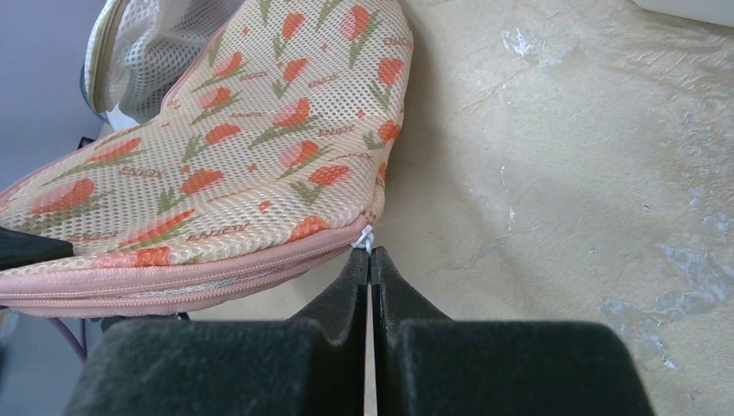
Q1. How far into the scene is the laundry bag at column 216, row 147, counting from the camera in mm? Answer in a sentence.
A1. It's roughly 215 mm from the lens.

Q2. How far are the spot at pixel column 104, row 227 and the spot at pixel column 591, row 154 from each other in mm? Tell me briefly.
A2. Looks like 237 mm.

